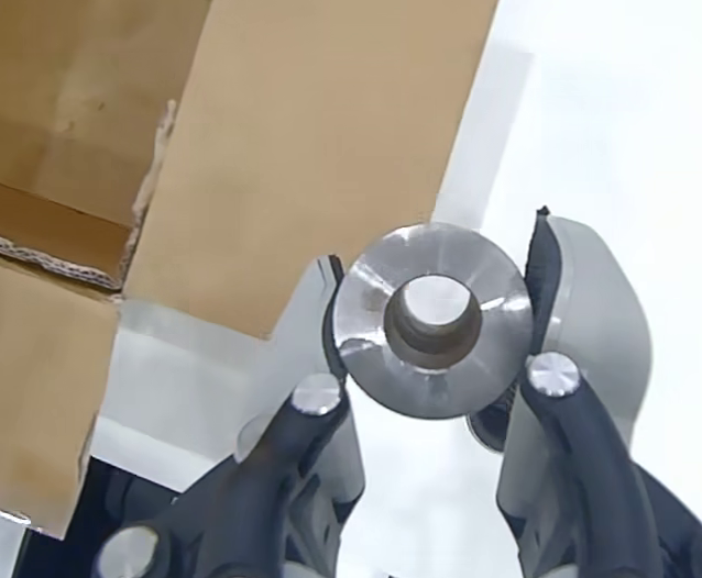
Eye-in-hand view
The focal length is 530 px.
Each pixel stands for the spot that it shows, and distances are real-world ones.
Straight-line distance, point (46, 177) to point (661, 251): 458 millimeters.
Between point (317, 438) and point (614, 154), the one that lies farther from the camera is point (614, 154).
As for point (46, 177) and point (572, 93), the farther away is point (46, 177).
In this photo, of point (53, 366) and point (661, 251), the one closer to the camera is point (53, 366).
